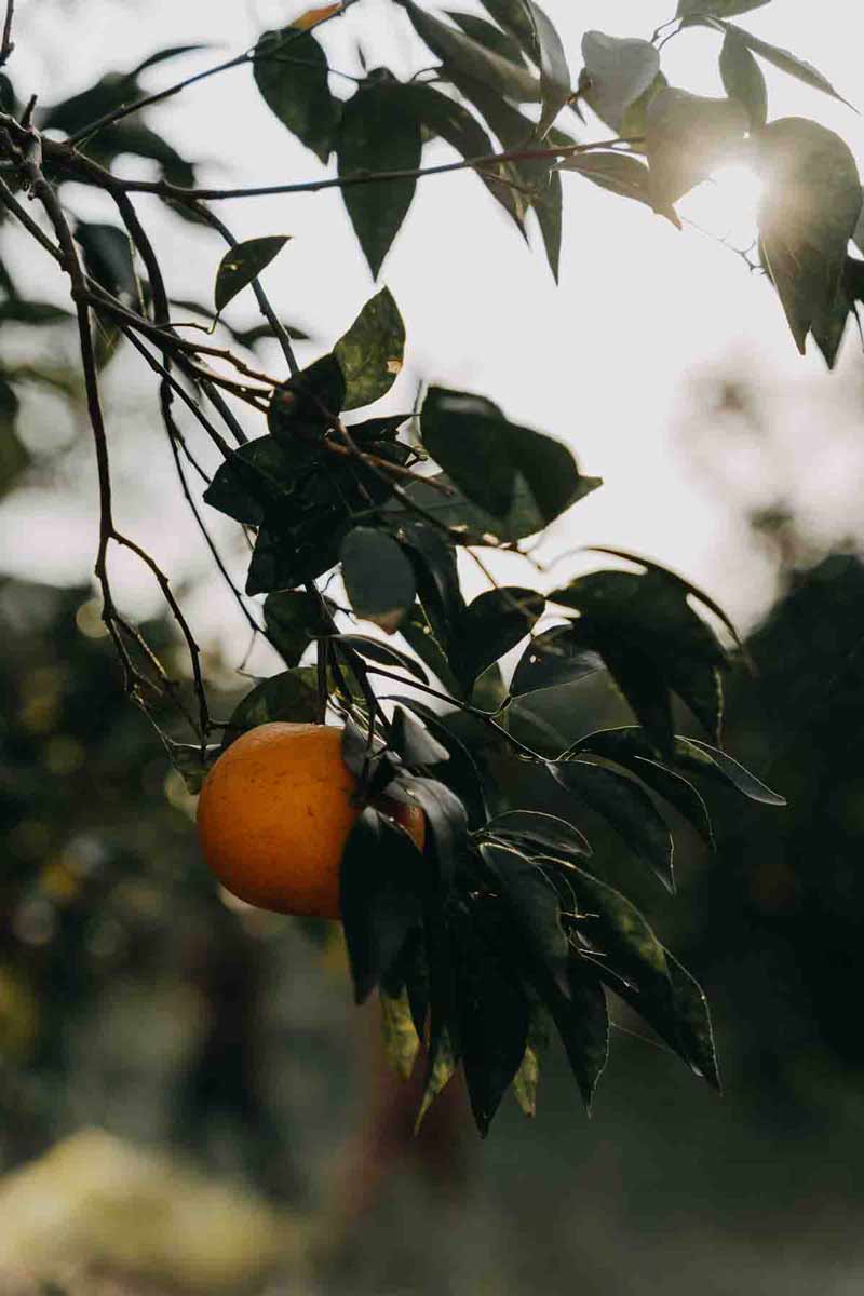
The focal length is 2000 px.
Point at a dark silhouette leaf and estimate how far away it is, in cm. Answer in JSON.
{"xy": [378, 151], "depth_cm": 77.0}
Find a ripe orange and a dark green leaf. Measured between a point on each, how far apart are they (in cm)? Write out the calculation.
Ripe orange: pixel (284, 818), depth: about 68.8 cm
Dark green leaf: pixel (486, 1015), depth: about 67.1 cm
Gap in the image plane: about 9.5 cm
Depth gap = 68.8 - 67.1 = 1.7 cm
Total distance = sqrt(gap in the image plane^2 + depth gap^2) = sqrt(9.5^2 + 1.7^2) = 9.7 cm
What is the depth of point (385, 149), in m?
0.77
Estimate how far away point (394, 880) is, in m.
0.62
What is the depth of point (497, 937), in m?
0.68
